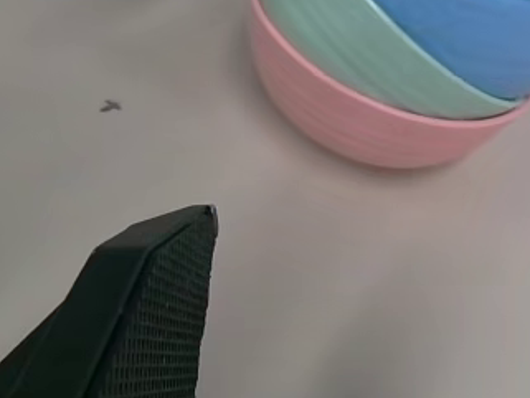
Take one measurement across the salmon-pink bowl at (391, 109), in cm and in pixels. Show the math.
Physical size ~ 9.7 cm
Edge pixels: (251, 48), (477, 146)
Apparent size = sqrt((477 - 251)**2 + (146 - 48)**2) = 246 px
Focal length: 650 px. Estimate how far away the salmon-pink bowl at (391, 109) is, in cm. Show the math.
Depth = focal length * physical size / apparent size = 650 * 9.7 / 246 = 25.6 cm
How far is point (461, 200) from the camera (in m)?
0.286
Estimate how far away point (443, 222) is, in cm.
27.5
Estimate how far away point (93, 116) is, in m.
0.264
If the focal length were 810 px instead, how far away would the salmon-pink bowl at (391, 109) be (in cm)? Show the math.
Depth = focal length * physical size / apparent size = 810 * 9.7 / 246 = 31.9 cm
